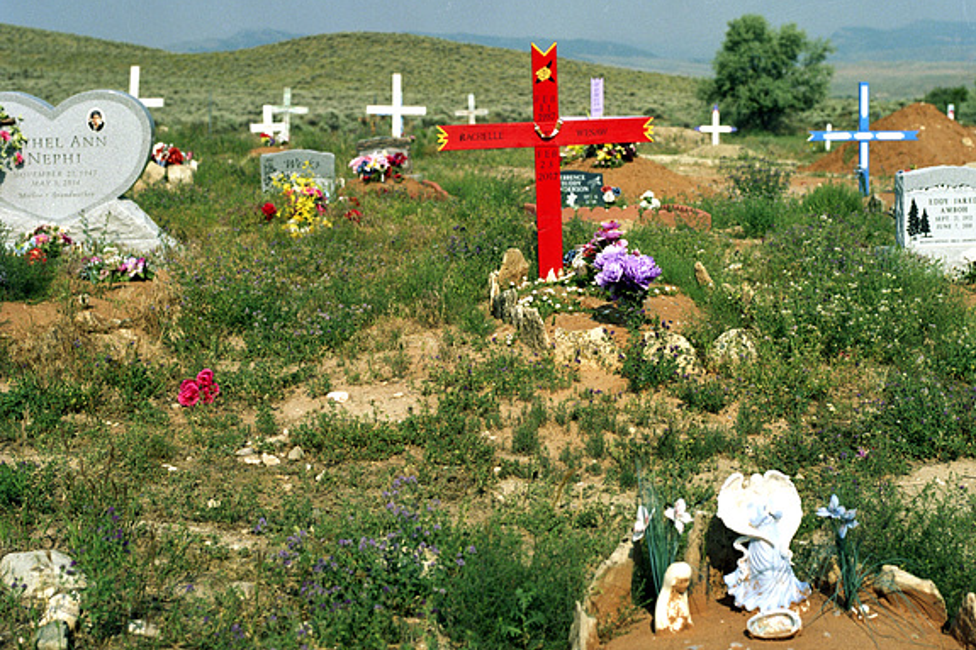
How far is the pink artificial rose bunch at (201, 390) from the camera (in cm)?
716.6
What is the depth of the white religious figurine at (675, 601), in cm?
398.2
